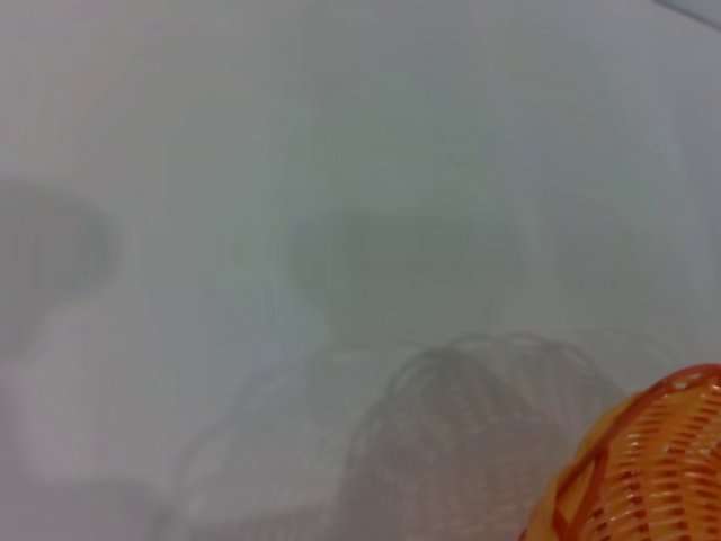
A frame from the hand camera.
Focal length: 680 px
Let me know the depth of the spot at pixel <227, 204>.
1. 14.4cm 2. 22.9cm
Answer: 2
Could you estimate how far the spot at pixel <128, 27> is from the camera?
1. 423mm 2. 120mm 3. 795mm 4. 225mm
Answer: 4
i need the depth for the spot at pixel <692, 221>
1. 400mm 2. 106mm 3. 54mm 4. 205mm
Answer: 1
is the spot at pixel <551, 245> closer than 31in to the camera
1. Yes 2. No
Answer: 1
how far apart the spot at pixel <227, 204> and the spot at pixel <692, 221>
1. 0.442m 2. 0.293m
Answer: 2
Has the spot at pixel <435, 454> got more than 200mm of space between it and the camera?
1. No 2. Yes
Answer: 2
